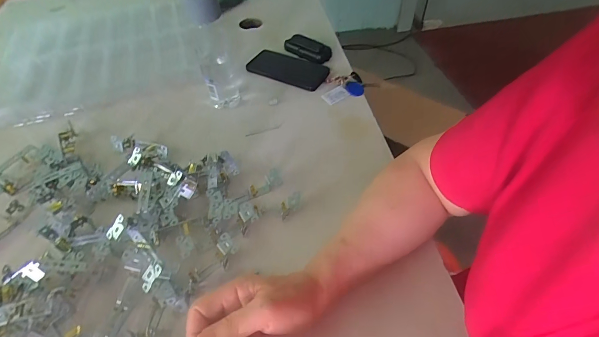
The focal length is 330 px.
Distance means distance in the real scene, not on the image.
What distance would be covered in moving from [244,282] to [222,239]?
0.355ft

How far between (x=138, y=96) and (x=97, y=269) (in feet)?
1.111

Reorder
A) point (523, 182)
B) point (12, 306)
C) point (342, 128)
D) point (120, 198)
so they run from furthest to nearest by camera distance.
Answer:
point (342, 128)
point (120, 198)
point (12, 306)
point (523, 182)

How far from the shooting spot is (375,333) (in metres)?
0.368

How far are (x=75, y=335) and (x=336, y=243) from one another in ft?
0.973

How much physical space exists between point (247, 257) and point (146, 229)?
140 millimetres

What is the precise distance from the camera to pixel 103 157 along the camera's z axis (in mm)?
563

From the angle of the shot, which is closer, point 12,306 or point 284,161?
point 12,306

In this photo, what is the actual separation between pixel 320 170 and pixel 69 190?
0.385 m

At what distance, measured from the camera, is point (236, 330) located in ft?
0.947

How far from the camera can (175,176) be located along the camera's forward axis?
0.483 meters

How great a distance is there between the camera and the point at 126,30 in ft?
2.516

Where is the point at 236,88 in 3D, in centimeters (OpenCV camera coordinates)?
(-12.0, -15.4, 63.2)

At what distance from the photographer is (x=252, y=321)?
290mm

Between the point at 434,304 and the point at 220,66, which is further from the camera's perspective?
the point at 220,66

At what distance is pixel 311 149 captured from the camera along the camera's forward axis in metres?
0.560

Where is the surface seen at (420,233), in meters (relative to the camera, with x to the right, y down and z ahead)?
(0.145, 0.078, 0.393)

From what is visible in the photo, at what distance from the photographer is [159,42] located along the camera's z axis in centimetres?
73.8

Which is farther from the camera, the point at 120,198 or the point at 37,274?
the point at 120,198

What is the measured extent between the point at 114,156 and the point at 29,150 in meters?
0.135

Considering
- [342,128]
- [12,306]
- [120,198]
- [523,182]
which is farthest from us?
[342,128]

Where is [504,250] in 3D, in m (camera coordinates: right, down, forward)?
(0.156, 0.062, 0.250)

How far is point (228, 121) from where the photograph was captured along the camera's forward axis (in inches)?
23.65
